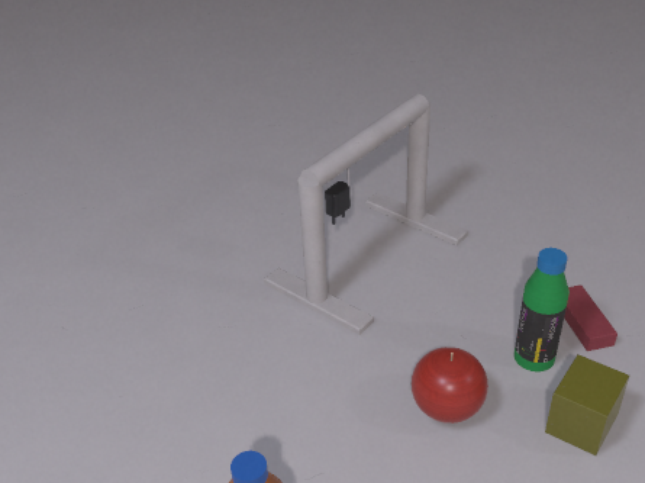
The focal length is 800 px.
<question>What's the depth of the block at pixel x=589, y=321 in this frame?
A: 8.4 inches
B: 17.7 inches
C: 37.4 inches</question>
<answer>C</answer>
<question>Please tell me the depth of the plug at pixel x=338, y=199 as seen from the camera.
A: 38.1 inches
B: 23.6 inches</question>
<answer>A</answer>
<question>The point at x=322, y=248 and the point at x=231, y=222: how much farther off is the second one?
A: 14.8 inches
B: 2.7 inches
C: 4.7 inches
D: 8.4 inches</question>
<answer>D</answer>
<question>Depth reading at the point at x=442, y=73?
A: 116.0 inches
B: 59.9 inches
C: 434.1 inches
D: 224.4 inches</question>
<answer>B</answer>
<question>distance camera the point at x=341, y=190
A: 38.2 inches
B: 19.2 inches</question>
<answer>A</answer>
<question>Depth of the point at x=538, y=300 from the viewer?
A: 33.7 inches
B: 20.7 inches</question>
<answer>A</answer>
